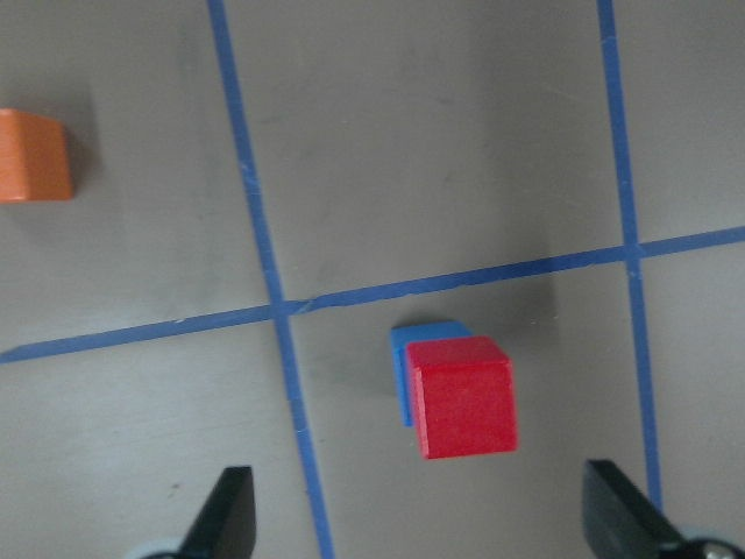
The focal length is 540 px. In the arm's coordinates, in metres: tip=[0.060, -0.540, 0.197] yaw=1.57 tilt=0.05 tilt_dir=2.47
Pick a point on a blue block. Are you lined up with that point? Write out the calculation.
Blue block: pixel (438, 331)
Going straight down, the gripper lands at: (384, 345)
Error right in the image ≈ 0.032 m
Error up in the image ≈ 0.013 m
Image right, in the arm's axes = (cos(yaw), sin(yaw)) = (cos(1.57), sin(1.57)) = (0.001, 1.000)
Image up, in the arm's axes = (-sin(yaw), cos(yaw)) = (-1.000, 0.001)
Move = error right * image right + error up * image up = 0.032 * (0.001, 1.000) + 0.013 * (-1.000, 0.001) = (-0.013, 0.032) m
Target = tip + move = (0.060, -0.540) + (-0.013, 0.032) = (0.047, -0.508) m
Distance to move = sqrt((-0.013)^2 + 0.032^2) = 0.035 m
Lined up (within 0.02 m)? 0.035 >= 0.02, so no
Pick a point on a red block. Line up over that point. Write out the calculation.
Red block: pixel (459, 375)
Going straight down, the gripper lands at: (384, 345)
Error right in the image ≈ 0.031 m
Error up in the image ≈ 0.004 m
Image right, in the arm's axes = (cos(yaw), sin(yaw)) = (cos(1.57), sin(1.57)) = (0.001, 1.000)
Image up, in the arm's axes = (-sin(yaw), cos(yaw)) = (-1.000, 0.001)
Move = error right * image right + error up * image up = 0.031 * (0.001, 1.000) + 0.004 * (-1.000, 0.001) = (-0.004, 0.031) m
Target = tip + move = (0.060, -0.540) + (-0.004, 0.031) = (0.056, -0.509) m
Distance to move = sqrt((-0.004)^2 + 0.031^2) = 0.031 m
Lined up to begin with (within 0.02 m)? 0.031 >= 0.02, so no
